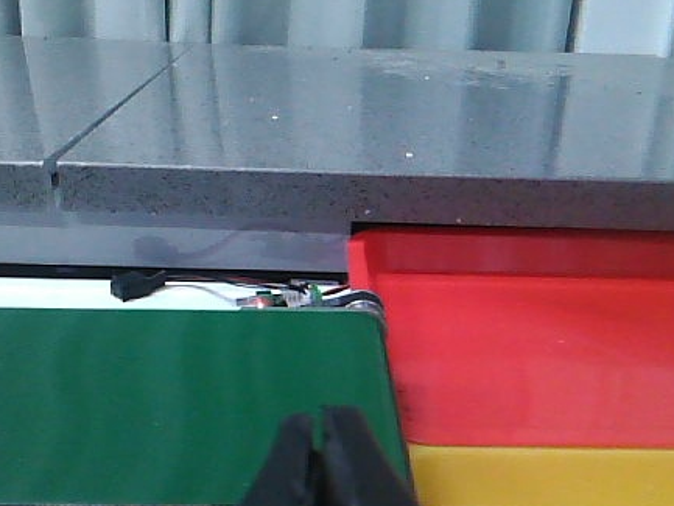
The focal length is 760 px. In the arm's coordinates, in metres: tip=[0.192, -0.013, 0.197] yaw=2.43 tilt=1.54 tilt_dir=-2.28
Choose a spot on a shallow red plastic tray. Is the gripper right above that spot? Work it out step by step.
Shallow red plastic tray: pixel (533, 338)
Where the gripper would land: below the image
Error right in the image: about 0.145 m
Error up in the image: about 0.368 m
Image right, in the arm's axes = (cos(yaw), sin(yaw)) = (cos(2.43), sin(2.43)) = (-0.757, 0.653)
Image up, in the arm's axes = (-sin(yaw), cos(yaw)) = (-0.653, -0.757)
Move = error right * image right + error up * image up = 0.145 * (-0.757, 0.653) + 0.368 * (-0.653, -0.757) = (-0.350, -0.184) m
Goal = tip + move = (0.192, -0.013) + (-0.350, -0.184) = (-0.158, -0.197) m
Length of the move = sqrt((-0.350)^2 + (-0.184)^2) = 0.395 m
Lined up (within 0.02 m)? 0.395 >= 0.02, so no
